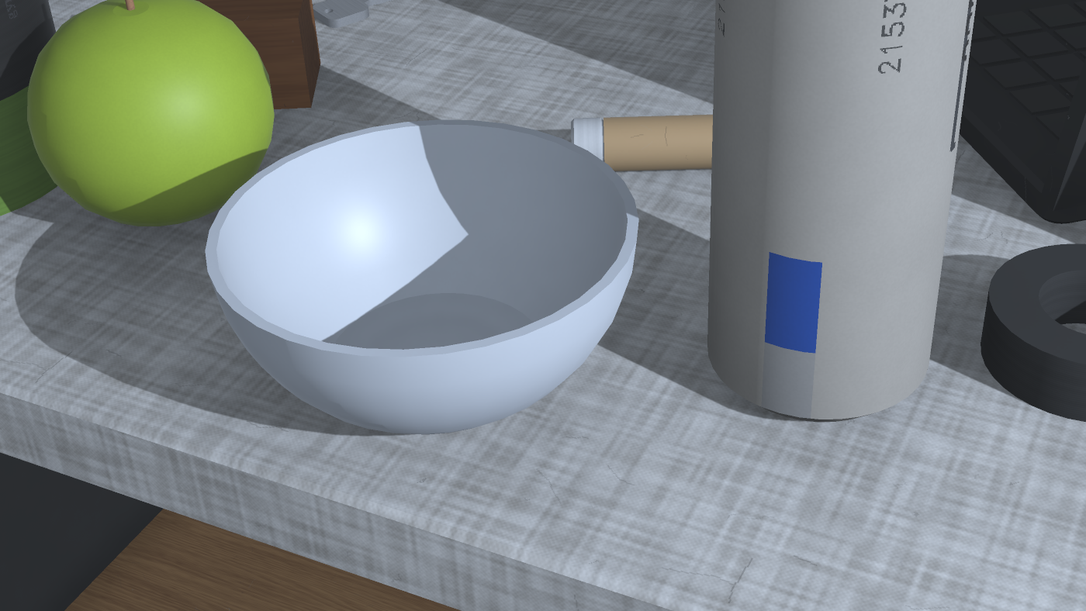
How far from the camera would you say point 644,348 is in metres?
0.451

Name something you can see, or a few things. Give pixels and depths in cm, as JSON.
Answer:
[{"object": "bowl", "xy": [425, 270], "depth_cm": 47.1}]

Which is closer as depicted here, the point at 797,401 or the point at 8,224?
the point at 797,401

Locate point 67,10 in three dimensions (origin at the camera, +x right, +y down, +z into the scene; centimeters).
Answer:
(-20.3, -12.6, 66.1)

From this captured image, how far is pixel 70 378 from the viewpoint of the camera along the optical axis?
1.481ft

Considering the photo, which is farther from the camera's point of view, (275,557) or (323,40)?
(275,557)

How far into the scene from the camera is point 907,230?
38.2 cm

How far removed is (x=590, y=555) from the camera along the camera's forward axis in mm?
384

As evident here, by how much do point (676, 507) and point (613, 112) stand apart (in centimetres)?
21.1

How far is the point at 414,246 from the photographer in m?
0.471

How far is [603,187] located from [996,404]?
0.124 meters

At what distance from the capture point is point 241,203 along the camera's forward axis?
17.06 inches

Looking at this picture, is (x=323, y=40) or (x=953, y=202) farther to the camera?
(x=323, y=40)

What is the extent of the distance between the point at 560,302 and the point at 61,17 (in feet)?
1.038

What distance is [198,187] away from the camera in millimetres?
487

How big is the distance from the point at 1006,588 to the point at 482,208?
7.48 inches

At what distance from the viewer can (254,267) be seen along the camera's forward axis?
438 millimetres

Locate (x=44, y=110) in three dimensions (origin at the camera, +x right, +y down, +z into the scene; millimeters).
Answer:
(-154, -60, 479)
